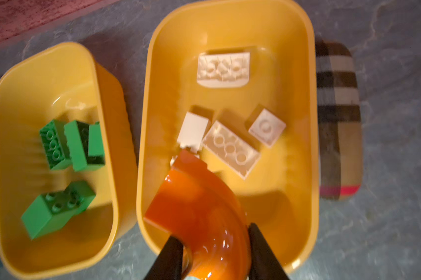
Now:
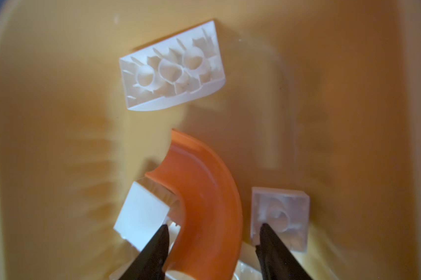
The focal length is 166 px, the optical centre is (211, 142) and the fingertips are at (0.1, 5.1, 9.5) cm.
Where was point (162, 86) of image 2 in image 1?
[216, 75]
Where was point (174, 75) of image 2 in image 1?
[223, 72]
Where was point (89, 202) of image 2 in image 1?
[168, 118]
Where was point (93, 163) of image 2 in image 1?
[171, 100]
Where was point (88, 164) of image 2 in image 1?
[170, 100]
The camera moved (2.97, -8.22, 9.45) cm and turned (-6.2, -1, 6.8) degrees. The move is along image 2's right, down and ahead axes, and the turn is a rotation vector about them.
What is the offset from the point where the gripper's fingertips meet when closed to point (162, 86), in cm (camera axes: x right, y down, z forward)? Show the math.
In image 1: (216, 75)
Lens distortion: small
With the camera's turn undone = (216, 75) rotated by (6.2, 1, -6.8) degrees = (210, 53)
Disparity in x = 210 - 162 = 48 px
Pixels from centre = 210 - 211 = -1 px
Depth = (focal length * move right - pixels from centre * move ahead) / disparity = (166 * 2.97 - (-1) * 9.45) / 48 = (493.02 - (-9.45)) / 48 = 502.47 / 48 = 10.5 cm
Right of the camera ~ -3.1 cm
Down from the camera ~ -3.3 cm
Offset = (right, down, depth) - fingertips = (-3.1, -3.3, 10.5) - (0.1, 5.1, 9.5) = (-3.2, -8.4, 1.0) cm
Between the fingers? no
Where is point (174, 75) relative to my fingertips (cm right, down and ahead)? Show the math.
In image 1: (223, 72)
Lens distortion: small
With the camera's turn undone = (223, 72) rotated by (6.2, 1, -6.8) degrees = (217, 49)
Disparity in x = 217 - 174 = 43 px
Pixels from centre = 217 - 211 = 6 px
Depth = (focal length * move right - pixels from centre * move ahead) / disparity = (166 * 2.97 - 6 * 9.45) / 43 = (493.02 - 56.7) / 43 = 436.32 / 43 = 10.1 cm
Right of the camera ~ -2.3 cm
Down from the camera ~ -3.8 cm
Offset = (right, down, depth) - fingertips = (-2.3, -3.8, 10.1) - (0.1, 5.1, 9.5) = (-2.4, -8.9, 0.6) cm
Between the fingers? no
